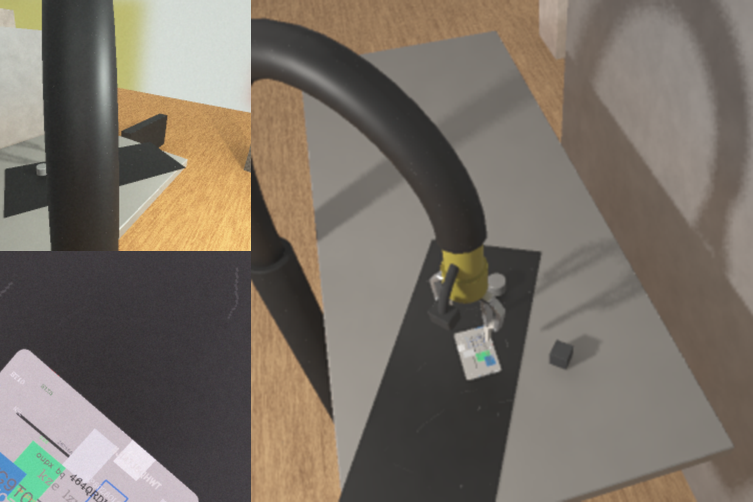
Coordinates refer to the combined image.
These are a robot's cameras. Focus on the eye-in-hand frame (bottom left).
**Question:** Depth estimate for the card at pixel 63,476, please. In centimeters, please.
**Answer:** It's 15.7 centimetres away.

**Question:** Quick one: depth of point 147,254, in centimeters?
**Answer:** 15.4 centimetres or so.

**Question:** Give me the range from the camera to point 103,483. In centimeters, please.
**Answer:** 15.9 centimetres.

**Question:** Point 92,430: more than 30 centimetres from the lens or not? True or false?
**Answer:** false

**Question:** Give the 3D distance separating point 103,483 and the card at pixel 63,476. In centimeters, please.
**Answer:** I get 1.5 centimetres.

**Question:** How far from point 236,393 is point 92,430, in centimeters?
**Answer:** Estimated: 5.3 centimetres.

**Question:** Give the depth of point 236,393 relative to the camera. In centimeters, please.
**Answer:** Maybe 16.3 centimetres.

**Question:** What's the depth of point 38,392 in this frame, in centimeters?
**Answer:** Approximately 15.2 centimetres.

